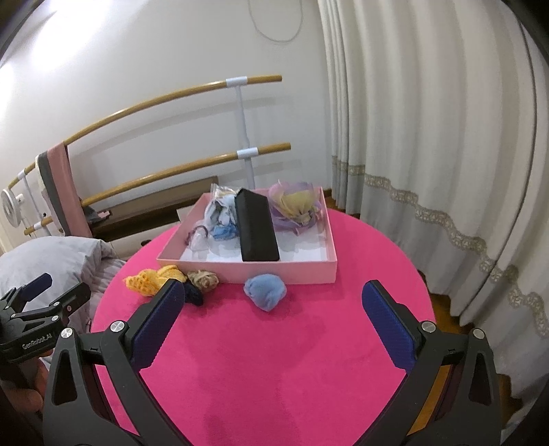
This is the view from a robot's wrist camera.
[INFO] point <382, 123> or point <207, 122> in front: point <382, 123>
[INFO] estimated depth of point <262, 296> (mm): 257
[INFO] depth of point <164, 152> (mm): 1395
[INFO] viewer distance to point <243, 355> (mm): 212
